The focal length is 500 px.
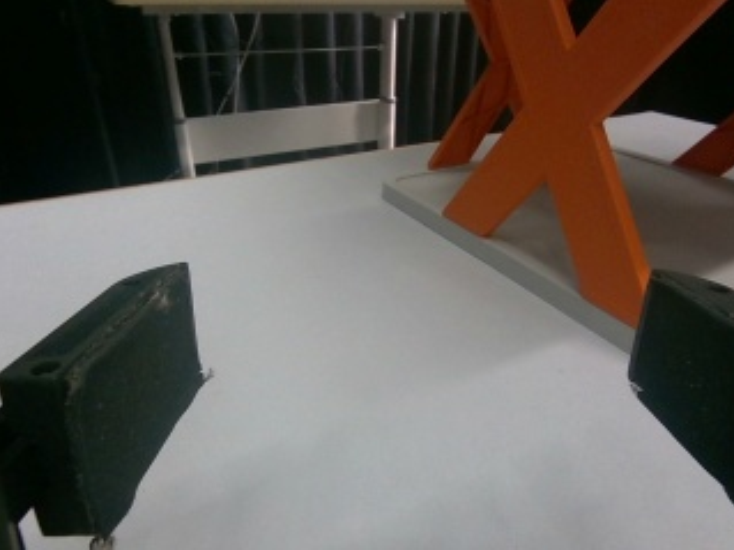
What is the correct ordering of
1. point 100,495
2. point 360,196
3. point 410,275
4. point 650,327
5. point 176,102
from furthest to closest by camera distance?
point 176,102 → point 360,196 → point 410,275 → point 650,327 → point 100,495

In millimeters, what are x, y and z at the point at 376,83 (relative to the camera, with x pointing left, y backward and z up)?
(-46, -2420, 927)

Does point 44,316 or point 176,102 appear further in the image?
point 176,102

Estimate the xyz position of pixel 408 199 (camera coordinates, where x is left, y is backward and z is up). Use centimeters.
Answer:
(-2.8, -33.6, 5.1)

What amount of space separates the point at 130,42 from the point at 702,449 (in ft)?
7.062

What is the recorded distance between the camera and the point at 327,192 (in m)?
0.374

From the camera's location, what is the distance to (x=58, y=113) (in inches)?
65.59

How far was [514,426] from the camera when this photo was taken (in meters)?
0.173

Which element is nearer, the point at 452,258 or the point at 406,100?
the point at 452,258

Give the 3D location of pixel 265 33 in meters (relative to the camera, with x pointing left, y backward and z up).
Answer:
(0.429, -2.114, 1.027)

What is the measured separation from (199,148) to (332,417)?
1.684 m

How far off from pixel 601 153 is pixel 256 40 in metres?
2.199

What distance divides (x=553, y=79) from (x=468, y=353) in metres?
0.119

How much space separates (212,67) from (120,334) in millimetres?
2263

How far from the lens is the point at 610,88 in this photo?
0.186m

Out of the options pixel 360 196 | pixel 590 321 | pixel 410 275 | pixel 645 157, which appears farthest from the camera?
pixel 645 157

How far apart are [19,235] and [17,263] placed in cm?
4.1

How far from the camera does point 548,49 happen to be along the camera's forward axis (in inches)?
8.03

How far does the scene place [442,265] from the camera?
0.899ft

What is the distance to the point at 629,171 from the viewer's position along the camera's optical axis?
40.0 centimetres

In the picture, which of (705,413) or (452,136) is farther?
(452,136)

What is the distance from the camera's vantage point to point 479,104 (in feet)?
1.274

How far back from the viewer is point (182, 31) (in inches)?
77.81
